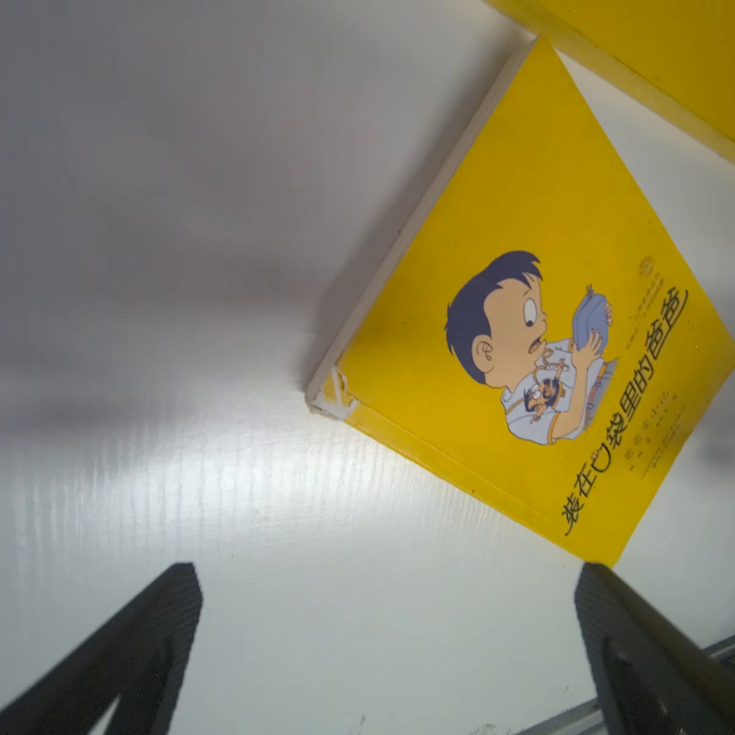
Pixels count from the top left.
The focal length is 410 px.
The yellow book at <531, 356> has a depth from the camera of 0.17 m.
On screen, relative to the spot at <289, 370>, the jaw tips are lower.
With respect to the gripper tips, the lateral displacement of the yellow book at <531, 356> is 0.06 m to the right.
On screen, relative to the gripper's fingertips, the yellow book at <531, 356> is higher.
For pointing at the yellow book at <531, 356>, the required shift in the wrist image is up.
